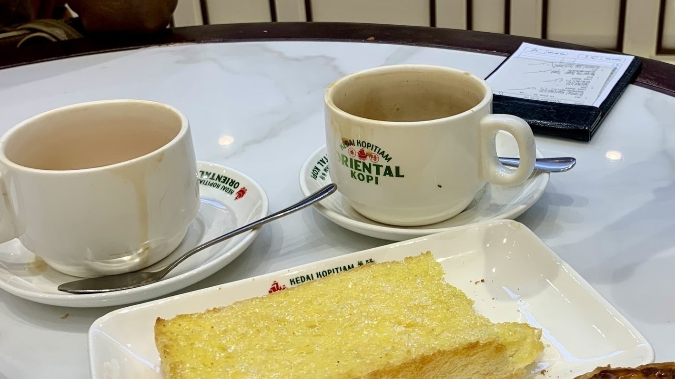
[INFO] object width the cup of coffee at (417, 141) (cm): 8.0
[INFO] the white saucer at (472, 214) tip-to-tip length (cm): 12.3
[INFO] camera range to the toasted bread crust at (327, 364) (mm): 416
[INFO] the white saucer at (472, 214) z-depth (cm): 55.0
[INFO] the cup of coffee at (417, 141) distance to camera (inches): 20.1
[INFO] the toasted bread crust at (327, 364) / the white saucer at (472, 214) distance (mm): 158
